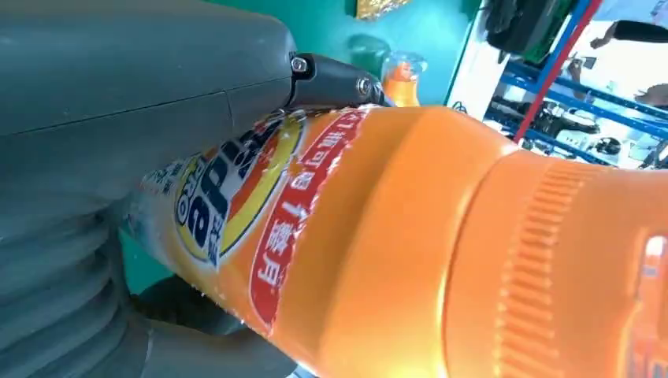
Operator: At what distance from the camera does the spot at pixel (x=335, y=53) appear, in inches? No need to be exact.
Robot: 16 inches.
Operator: Please tell me the depth of the spot at pixel (x=334, y=48) as seen from the camera. Use inches. No need to be exact.
Robot: The depth is 16 inches.
